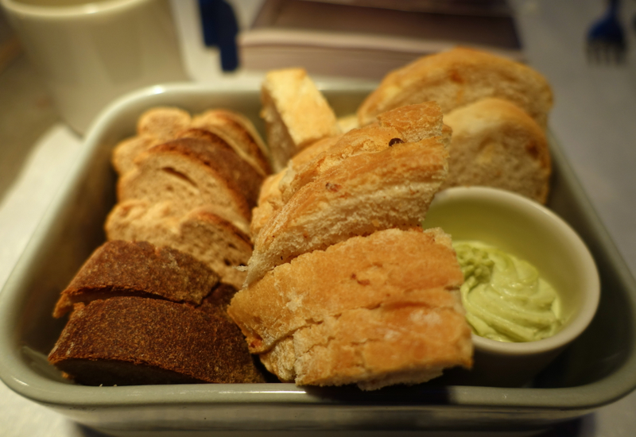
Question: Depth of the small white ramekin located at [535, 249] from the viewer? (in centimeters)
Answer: 21.9 cm

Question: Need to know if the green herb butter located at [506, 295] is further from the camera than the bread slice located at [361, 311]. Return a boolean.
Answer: True

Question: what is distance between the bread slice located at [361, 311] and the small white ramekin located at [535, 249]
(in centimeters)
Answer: 10.8 cm

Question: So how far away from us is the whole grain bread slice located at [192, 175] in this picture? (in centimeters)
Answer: 22.0 cm

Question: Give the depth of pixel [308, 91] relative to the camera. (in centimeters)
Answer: 22.9 cm

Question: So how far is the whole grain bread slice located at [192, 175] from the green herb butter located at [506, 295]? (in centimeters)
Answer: 14.1 cm

